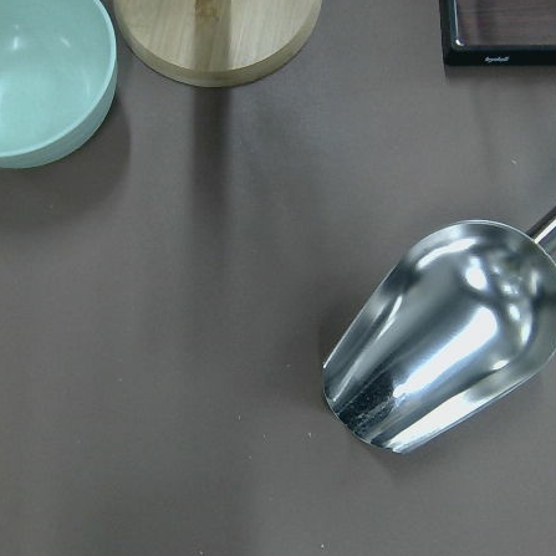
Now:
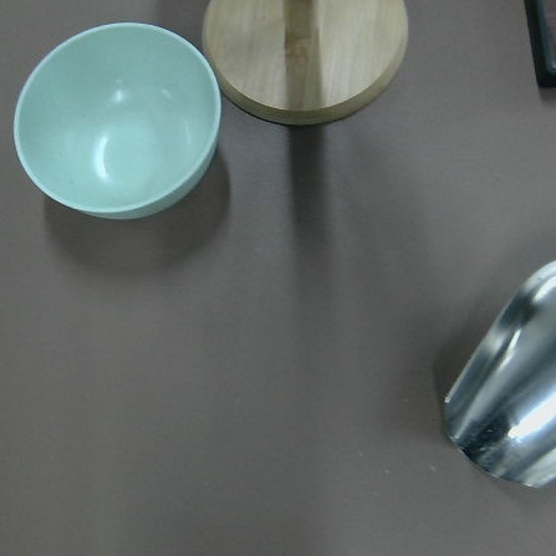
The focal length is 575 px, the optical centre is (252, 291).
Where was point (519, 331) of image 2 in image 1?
[401, 297]
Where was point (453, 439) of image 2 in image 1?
[331, 405]
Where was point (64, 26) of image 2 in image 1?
out of view
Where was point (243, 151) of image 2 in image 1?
[146, 109]
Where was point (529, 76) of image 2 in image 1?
[436, 54]
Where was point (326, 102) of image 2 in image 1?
[233, 64]
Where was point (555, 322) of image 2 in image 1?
[437, 290]
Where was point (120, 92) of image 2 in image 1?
[17, 39]
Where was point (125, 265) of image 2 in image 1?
[15, 218]
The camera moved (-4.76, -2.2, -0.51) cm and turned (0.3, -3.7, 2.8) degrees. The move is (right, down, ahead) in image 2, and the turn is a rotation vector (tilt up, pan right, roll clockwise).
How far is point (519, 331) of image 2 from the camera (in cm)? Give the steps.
In image 1: (401, 297)
Lens distortion: small
With the camera's turn undone = (401, 297) rotated by (-0.3, 3.7, -2.8) degrees = (442, 292)
Parallax in x = 442 - 519 = -77 px
Pixels from centre = 442 - 252 = 190 px
Depth = (focal length * move right - pixels from centre * move ahead) / parallax = (575 * (-4.76) - 190 * (-0.51)) / (-77) = (-2737 - (-96.9)) / (-77) = -2640.1 / (-77) = 34.3 cm
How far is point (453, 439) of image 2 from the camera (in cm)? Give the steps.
In image 1: (331, 405)
Lens distortion: small
With the camera's turn undone = (331, 405) rotated by (-0.3, 3.7, -2.8) degrees = (375, 404)
Parallax in x = 375 - 453 = -78 px
Pixels from centre = 375 - 252 = 123 px
Depth = (focal length * move right - pixels from centre * move ahead) / parallax = (575 * (-4.76) - 123 * (-0.51)) / (-78) = (-2737 - (-62.73)) / (-78) = -2674.27 / (-78) = 34.3 cm
